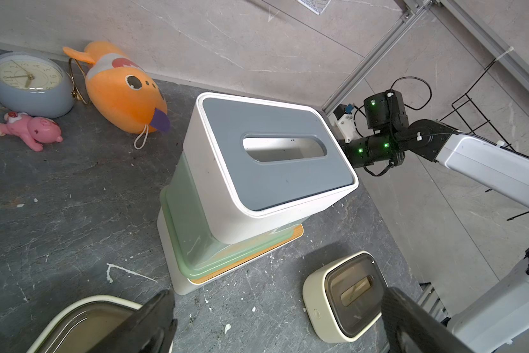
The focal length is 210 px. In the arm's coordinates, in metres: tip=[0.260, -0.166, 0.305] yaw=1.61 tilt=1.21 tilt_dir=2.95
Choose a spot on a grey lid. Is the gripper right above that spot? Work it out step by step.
Grey lid: at (268, 184)
Going straight down, the gripper lands at: (168, 347)
Offset right in the picture ≈ 0.012 m
Offset up in the picture ≈ 0.096 m
Picture right, in the arm's axes = (cos(yaw), sin(yaw)) = (cos(1.61), sin(1.61)) = (-0.039, 0.999)
Picture up, in the arm's axes = (-sin(yaw), cos(yaw)) = (-0.999, -0.039)
Move = offset right × picture right + offset up × picture up = 0.012 × (-0.039, 0.999) + 0.096 × (-0.999, -0.039) = (-0.096, 0.008) m
New position = tip + move = (0.260, -0.166) + (-0.096, 0.008) = (0.164, -0.158) m
Length of the move = √((-0.096)² + 0.008²) = 0.096 m
Lined up (within 0.02 m)? 0.096 ≥ 0.02, so no
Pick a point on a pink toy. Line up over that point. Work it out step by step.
Pink toy: at (35, 129)
Going straight down, the gripper lands at: (168, 347)
Offset right in the picture ≈ -0.252 m
Offset up in the picture ≈ 0.223 m
Picture right, in the arm's axes = (cos(yaw), sin(yaw)) = (cos(1.61), sin(1.61)) = (-0.039, 0.999)
Picture up, in the arm's axes = (-sin(yaw), cos(yaw)) = (-0.999, -0.039)
Move = offset right × picture right + offset up × picture up = -0.252 × (-0.039, 0.999) + 0.223 × (-0.999, -0.039) = (-0.213, -0.260) m
New position = tip + move = (0.260, -0.166) + (-0.213, -0.260) = (0.047, -0.426) m
Length of the move = √((-0.213)² + (-0.260)²) = 0.336 m
Lined up already (within 0.02 m)? 0.336 ≥ 0.02, so no
